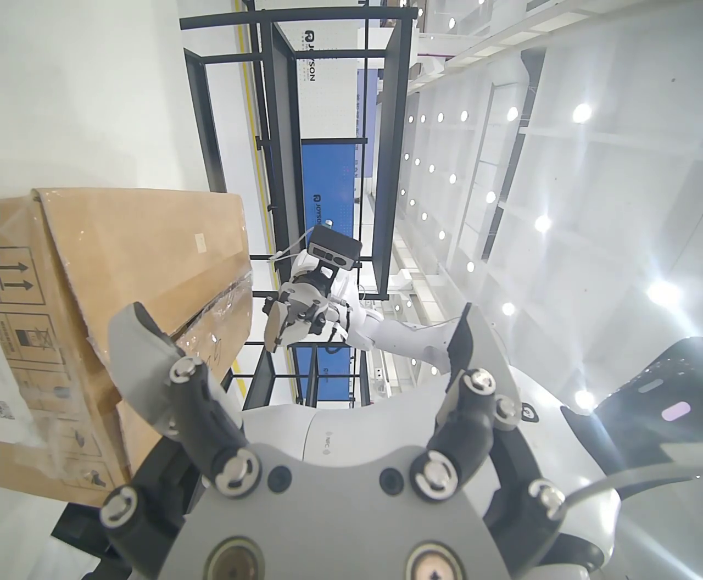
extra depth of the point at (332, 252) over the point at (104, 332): 17.4 centimeters
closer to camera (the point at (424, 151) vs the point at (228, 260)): The point at (228, 260)
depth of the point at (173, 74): 46.0 centimeters
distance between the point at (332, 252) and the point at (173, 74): 48.2 centimeters
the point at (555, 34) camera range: 297.7 centimeters
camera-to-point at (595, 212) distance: 301.0 centimeters
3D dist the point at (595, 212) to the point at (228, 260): 434.6 centimeters
